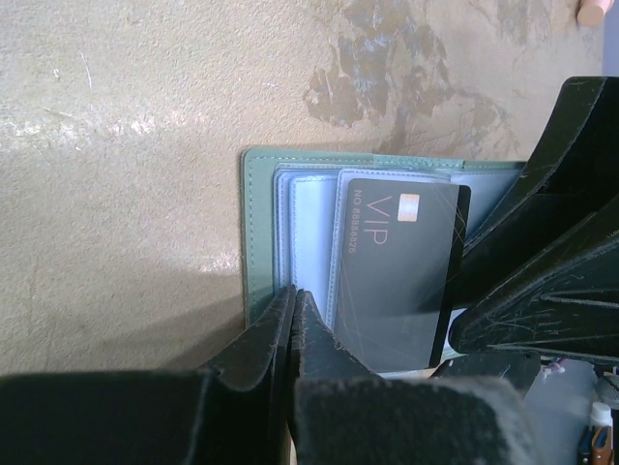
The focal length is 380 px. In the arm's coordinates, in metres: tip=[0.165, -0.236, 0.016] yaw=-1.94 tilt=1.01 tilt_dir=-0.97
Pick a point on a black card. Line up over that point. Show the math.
Black card: pixel (404, 227)
Where the gripper would land: (281, 294)
Offset right in the picture ≈ 0.033 m
Offset up in the picture ≈ 0.028 m
Picture right, in the arm's axes = (cos(yaw), sin(yaw)) = (cos(-1.94), sin(-1.94)) = (-0.361, -0.933)
Picture up, in the arm's axes = (-sin(yaw), cos(yaw)) = (0.933, -0.361)
Move = offset right × picture right + offset up × picture up = 0.033 × (-0.361, -0.933) + 0.028 × (0.933, -0.361) = (0.014, -0.041) m
Target = tip + move = (0.165, -0.236) + (0.014, -0.041) = (0.179, -0.277) m
Length of the move = √(0.014² + (-0.041)²) = 0.043 m
Lined up to begin with (within 0.02 m)? 0.043 ≥ 0.02, so no
